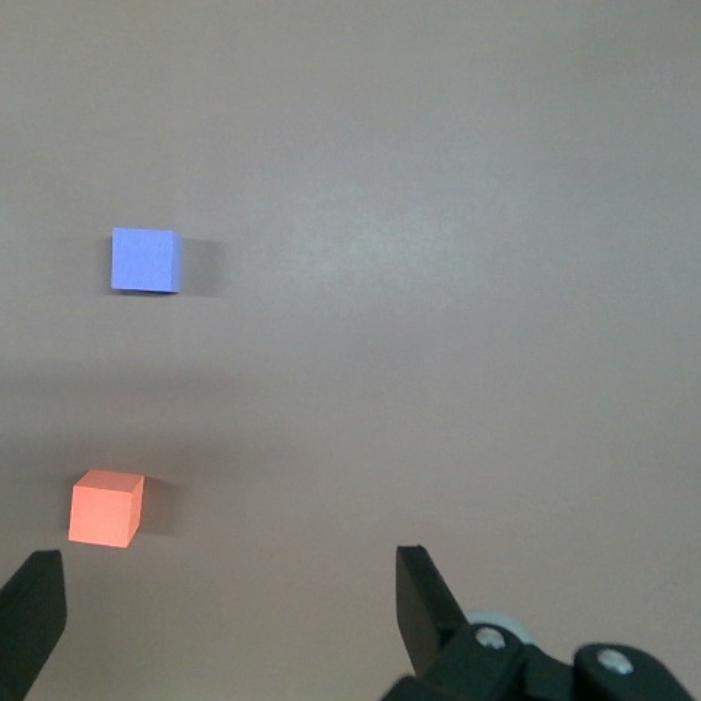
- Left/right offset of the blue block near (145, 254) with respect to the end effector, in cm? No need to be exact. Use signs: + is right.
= -11
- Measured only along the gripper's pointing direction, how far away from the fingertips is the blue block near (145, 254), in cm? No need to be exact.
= 40
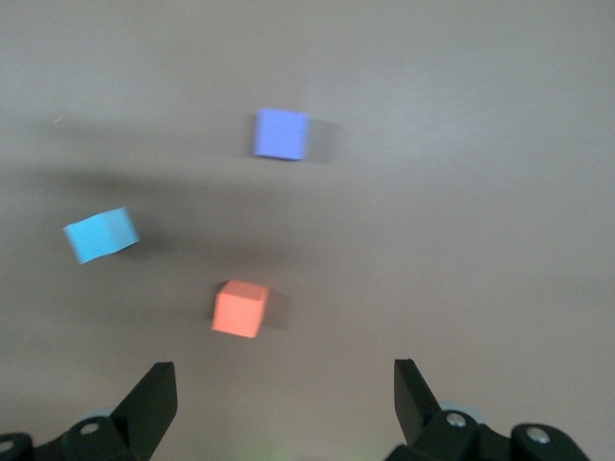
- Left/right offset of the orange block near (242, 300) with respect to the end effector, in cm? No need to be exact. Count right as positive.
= -8
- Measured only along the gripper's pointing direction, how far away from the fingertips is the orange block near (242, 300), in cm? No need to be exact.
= 37
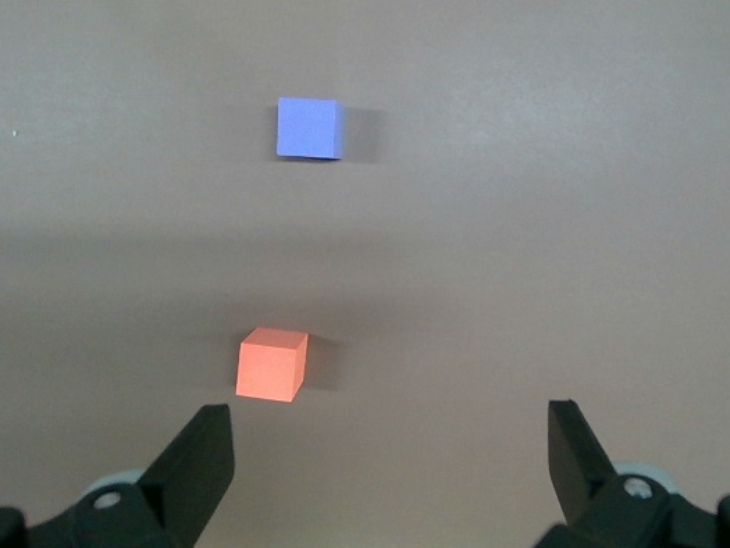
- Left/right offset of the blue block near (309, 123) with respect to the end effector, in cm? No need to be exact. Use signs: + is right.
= -11
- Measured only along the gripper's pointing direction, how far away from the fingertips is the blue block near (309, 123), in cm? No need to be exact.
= 40
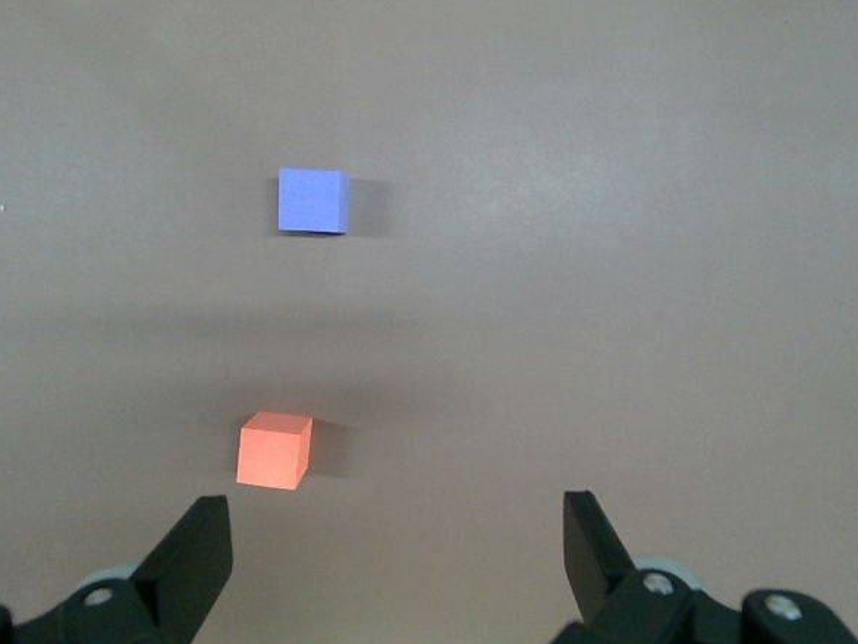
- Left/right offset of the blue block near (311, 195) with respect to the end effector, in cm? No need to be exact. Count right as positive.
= -10
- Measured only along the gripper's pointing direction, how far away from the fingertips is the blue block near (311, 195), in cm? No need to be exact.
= 40
